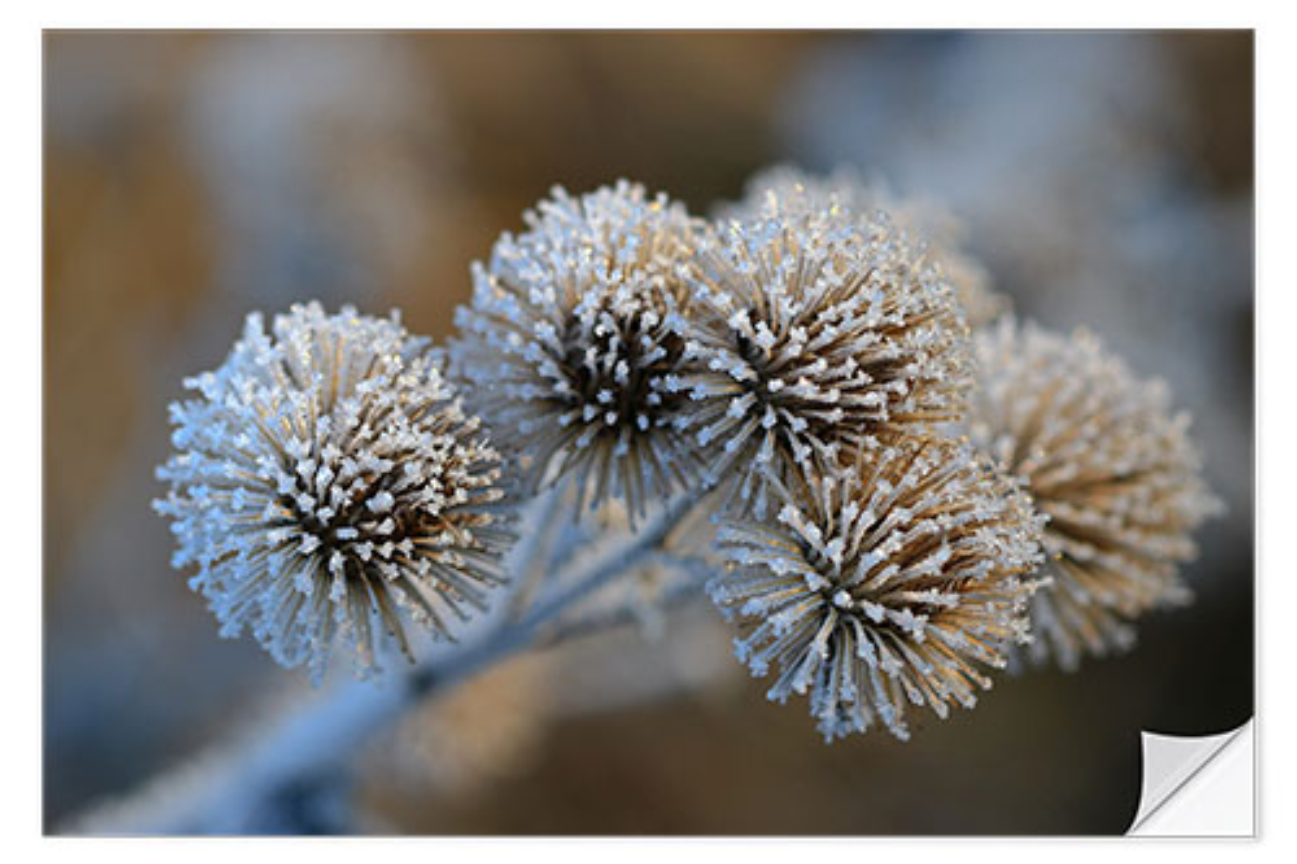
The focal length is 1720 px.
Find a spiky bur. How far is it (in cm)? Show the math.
Position in the image: (333, 489)
Edges: (245, 328), (411, 657)
Size in pixels = sqrt((411 - 245)^2 + (657 - 328)^2) = 369 px
Physical size: about 2.8 cm
Distance = focal length * physical size / size in pixels = 1720 * 2.8 / 369 = 13.1 cm
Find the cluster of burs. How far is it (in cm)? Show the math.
Position in the image: (725, 411)
Edges: (180, 434), (1199, 465)
Size in pixels = sqrt((1199 - 180)^2 + (465 - 434)^2) = 1019 px
Physical size: about 7.8 cm
Distance = focal length * physical size / size in pixels = 1720 * 7.8 / 1019 = 13.2 cm
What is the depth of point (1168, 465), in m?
0.156
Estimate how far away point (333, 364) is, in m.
0.133
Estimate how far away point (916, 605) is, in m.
0.128
